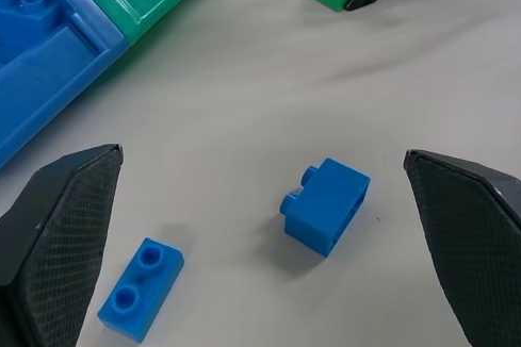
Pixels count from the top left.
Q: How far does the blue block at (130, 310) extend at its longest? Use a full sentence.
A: The actual length of the blue block at (130, 310) is close to 3.2 centimeters.
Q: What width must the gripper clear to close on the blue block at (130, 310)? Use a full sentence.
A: The span of the blue block at (130, 310) from edge to edge is 1.7 centimeters.
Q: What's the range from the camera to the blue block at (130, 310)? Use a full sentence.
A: Measured from the camera, the blue block at (130, 310) is 13.8 centimeters away.
